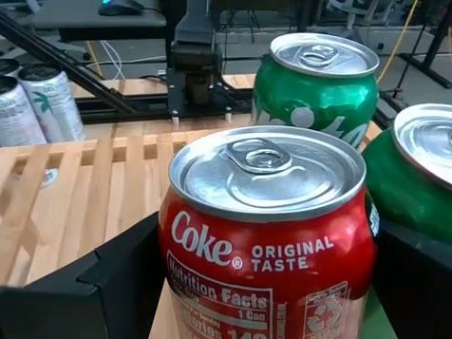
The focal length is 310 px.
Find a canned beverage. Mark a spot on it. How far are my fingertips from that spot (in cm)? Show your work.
Where the fingertips would meet: at (272, 222), depth ≈ 10.9 cm
Canned beverage: at (43, 79), depth ≈ 40.2 cm
Forward = object depth − fingertip depth = 40.2 − 10.9 = 29.3 cm
Right of the fingertips ≈ -27.4 cm
Down from the fingertips ≈ -13.9 cm
Straight-line distance = √(forward² + right² + down²) = √(29.3² + (-27.4)² + (-13.9)²) = 42.5 cm
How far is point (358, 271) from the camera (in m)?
0.077
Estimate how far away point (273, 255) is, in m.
0.070
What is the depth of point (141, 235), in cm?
8.2
